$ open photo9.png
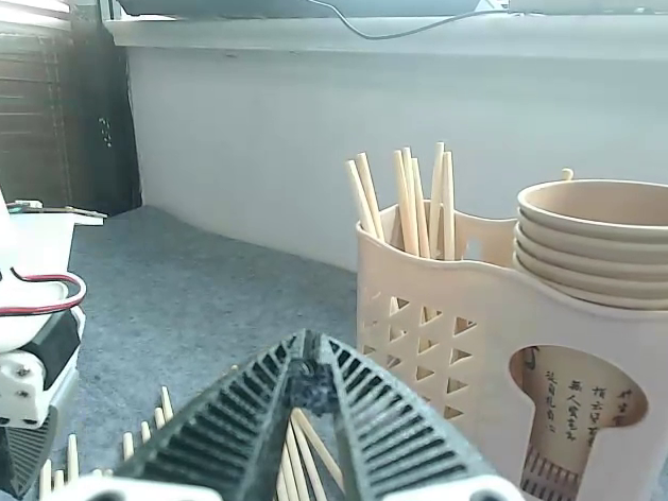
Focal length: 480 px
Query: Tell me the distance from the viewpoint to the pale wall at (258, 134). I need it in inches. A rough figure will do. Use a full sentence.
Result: The camera is separated from the pale wall at (258, 134) by 24 inches.
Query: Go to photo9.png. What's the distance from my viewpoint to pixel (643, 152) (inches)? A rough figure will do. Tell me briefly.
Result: The distance between the lens and pixel (643, 152) is 15 inches.
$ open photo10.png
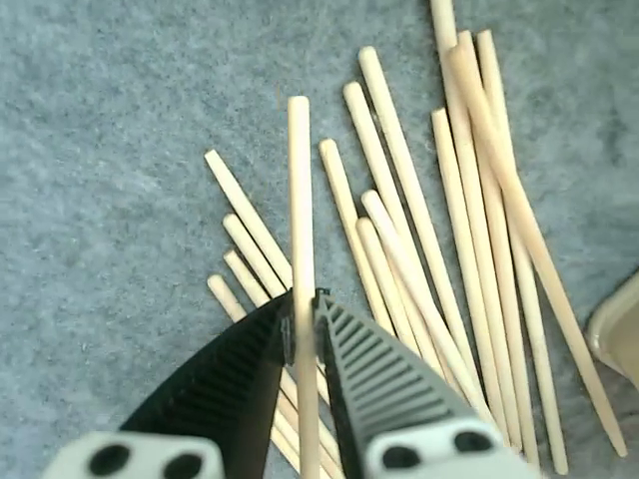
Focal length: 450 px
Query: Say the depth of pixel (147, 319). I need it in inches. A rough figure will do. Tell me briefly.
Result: Pixel (147, 319) sits 7 inches from the camera.
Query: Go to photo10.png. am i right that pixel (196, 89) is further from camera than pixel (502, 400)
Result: no
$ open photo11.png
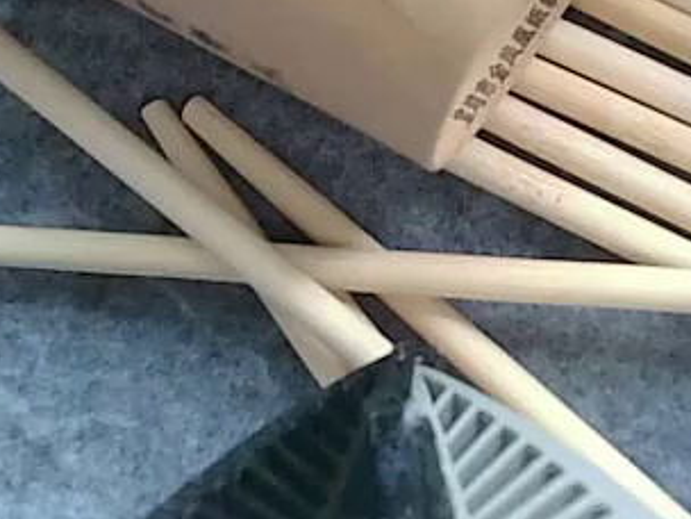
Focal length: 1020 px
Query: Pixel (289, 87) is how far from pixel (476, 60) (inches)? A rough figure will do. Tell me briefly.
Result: Going straight from pixel (476, 60) to pixel (289, 87) covers 1 inch.
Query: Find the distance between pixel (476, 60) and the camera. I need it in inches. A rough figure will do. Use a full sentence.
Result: From where the picture was taken, pixel (476, 60) is about 4 inches away.
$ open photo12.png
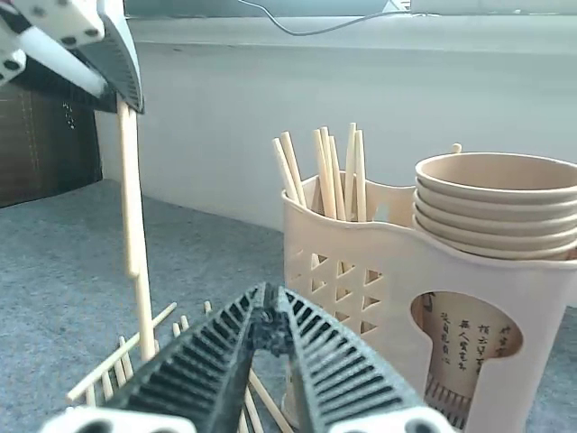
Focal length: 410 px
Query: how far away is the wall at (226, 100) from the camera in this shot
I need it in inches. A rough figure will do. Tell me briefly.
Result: The depth of the wall at (226, 100) is 22 inches.
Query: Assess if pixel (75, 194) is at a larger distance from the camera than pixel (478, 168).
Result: yes
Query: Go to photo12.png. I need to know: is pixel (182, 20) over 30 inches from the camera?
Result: no
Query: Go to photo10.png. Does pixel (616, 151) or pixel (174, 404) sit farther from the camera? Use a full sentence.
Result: Of the pair pixel (616, 151) and pixel (174, 404), the one farther out is pixel (616, 151).
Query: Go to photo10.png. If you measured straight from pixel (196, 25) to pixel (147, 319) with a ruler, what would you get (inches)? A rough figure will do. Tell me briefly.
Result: The distance of pixel (196, 25) from pixel (147, 319) is about 4 inches.
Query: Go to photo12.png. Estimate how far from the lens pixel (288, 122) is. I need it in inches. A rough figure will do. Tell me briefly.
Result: Pixel (288, 122) lies at roughly 21 inches from the camera.
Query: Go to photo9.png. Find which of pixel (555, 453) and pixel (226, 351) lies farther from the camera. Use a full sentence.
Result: Of pixel (555, 453) and pixel (226, 351), the more distant from the viewpoint is pixel (226, 351).
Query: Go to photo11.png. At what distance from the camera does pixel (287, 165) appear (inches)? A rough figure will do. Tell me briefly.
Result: In camera coordinates, pixel (287, 165) has a depth of 6 inches.
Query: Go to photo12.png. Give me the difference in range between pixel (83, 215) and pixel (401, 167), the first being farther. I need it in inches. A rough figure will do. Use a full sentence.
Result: Along the optical axis, pixel (83, 215) lies beyond pixel (401, 167) by 5 inches.
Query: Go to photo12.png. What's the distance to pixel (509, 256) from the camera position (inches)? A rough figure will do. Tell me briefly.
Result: The range from the camera to pixel (509, 256) is 7 inches.
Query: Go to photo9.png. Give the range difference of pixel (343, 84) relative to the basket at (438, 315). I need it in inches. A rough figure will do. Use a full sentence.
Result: Taking the basket at (438, 315) as the reference, pixel (343, 84) is farther away by 12 inches.
